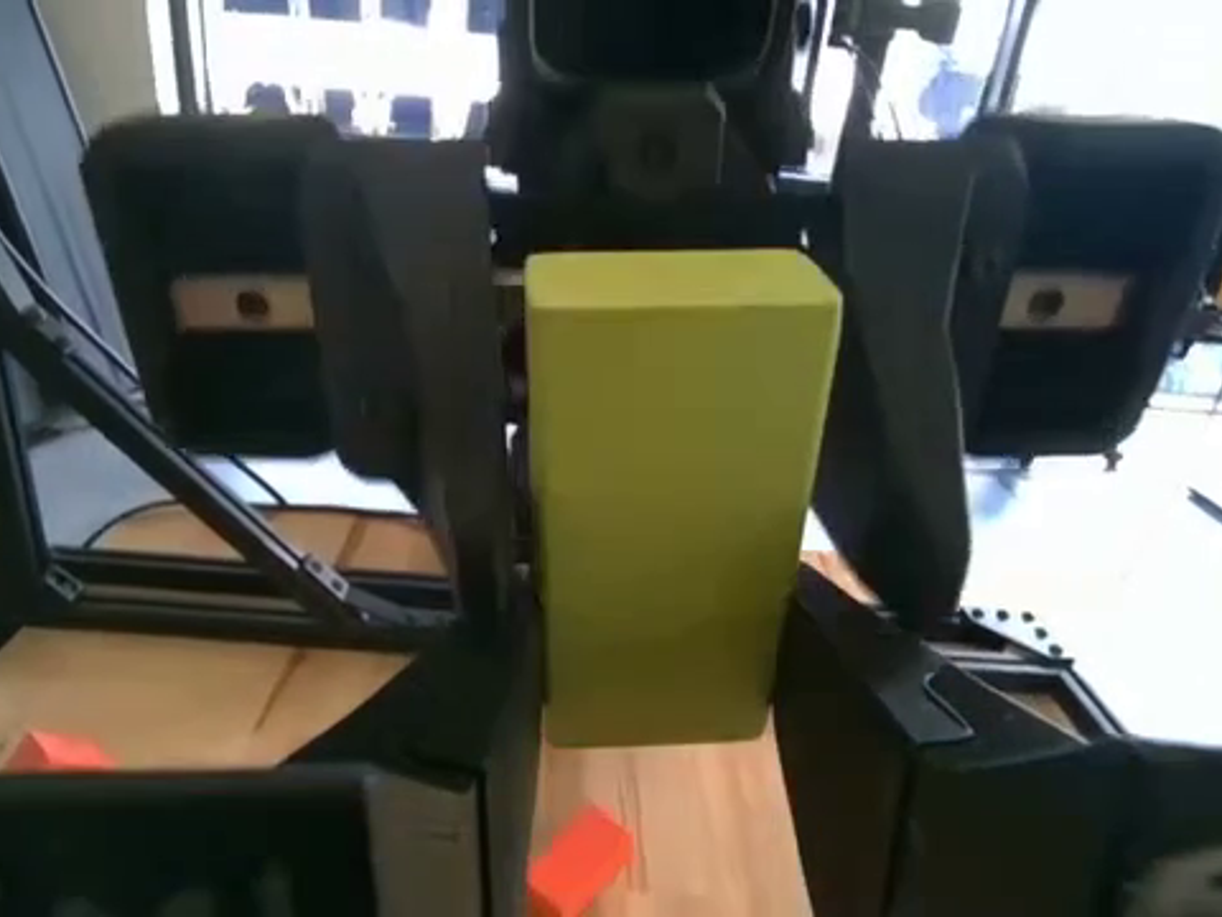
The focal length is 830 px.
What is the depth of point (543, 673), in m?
0.099
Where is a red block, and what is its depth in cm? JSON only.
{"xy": [584, 862], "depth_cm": 42.2}
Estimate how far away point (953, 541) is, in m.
0.088
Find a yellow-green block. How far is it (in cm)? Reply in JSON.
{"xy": [686, 340], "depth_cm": 7.8}
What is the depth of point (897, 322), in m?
0.109
